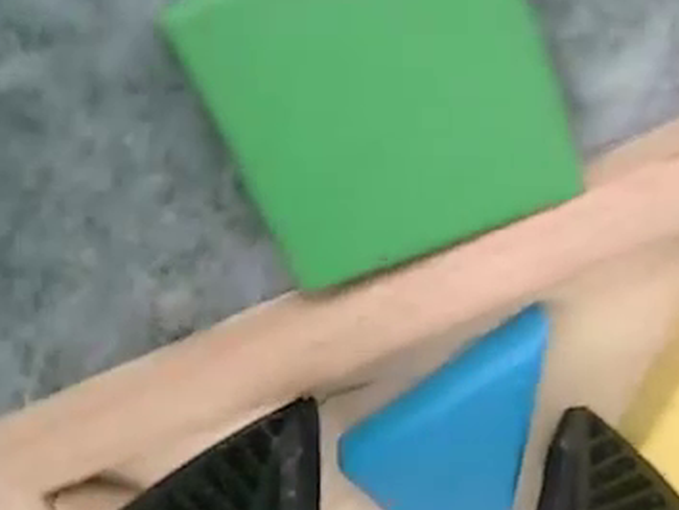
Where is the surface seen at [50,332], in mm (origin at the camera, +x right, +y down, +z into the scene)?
(-39, 11, 120)

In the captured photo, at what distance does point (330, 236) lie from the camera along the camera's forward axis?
0.342 feet

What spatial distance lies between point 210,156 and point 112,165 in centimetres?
1.2

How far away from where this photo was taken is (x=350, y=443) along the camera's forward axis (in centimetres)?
12.3

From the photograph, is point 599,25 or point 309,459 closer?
point 599,25

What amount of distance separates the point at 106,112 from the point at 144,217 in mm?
14

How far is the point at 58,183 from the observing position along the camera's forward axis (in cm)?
11.0

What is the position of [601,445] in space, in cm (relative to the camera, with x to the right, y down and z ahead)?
(3.5, 2.5, 11.3)

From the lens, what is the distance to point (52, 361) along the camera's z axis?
12.2cm

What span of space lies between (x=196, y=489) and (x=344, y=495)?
0.034m

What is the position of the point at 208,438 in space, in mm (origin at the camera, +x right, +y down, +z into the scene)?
(-19, 27, 127)

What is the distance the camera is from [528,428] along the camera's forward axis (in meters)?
0.119

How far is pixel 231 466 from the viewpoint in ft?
0.357

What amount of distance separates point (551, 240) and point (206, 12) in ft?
0.158

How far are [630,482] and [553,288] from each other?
0.027 metres

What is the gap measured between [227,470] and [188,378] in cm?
1.6

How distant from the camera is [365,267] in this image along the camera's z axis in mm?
106

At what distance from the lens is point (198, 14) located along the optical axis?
9.4 cm

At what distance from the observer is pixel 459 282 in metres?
0.109
